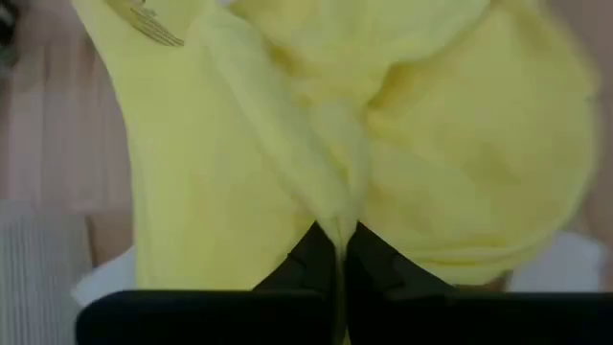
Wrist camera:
Which of these is closer to the viewer: the spot at (26,331) or the spot at (492,204)?
spot at (492,204)
Please tell me the depth of the spot at (345,39) as seen from the camera. [cm] Just the number.
19.9
Measure the straight-line distance from the spot at (450,81) to the spot at (492,204). [cm] Just the number.
7.6
What's the depth of the spot at (450,81) in this frame? [cm] Just the number.
18.6
Where along the depth axis is the spot at (500,70), counting from the camera? [cm] Just the number.
18.0
For this image, determine the depth of the spot at (483,155). [cm] Just the number.
17.4
